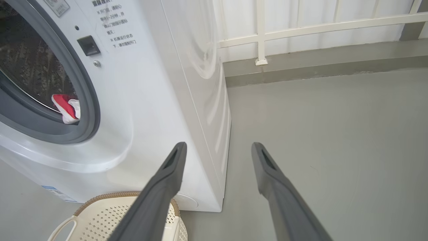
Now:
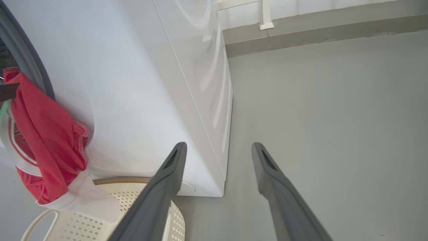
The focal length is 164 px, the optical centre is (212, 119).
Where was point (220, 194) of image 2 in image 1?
[219, 210]
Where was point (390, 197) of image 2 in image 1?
[363, 215]
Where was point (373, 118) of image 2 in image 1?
[350, 147]
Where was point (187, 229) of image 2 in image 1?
[189, 240]
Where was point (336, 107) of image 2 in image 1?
[319, 136]
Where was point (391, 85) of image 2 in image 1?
[366, 117]
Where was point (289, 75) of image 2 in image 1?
[280, 106]
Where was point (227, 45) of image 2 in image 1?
[227, 77]
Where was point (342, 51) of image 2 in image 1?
[326, 87]
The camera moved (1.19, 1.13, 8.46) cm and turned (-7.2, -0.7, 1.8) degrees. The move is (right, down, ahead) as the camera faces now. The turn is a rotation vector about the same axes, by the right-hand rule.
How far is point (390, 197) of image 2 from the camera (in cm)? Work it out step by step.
In image 1: (363, 215)
Lens distortion: too large to triangulate
Depth by eye ≈ 31.0 cm
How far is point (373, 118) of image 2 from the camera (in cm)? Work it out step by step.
In image 1: (350, 147)
Lens distortion: too large to triangulate
Depth by eye ≈ 42.9 cm
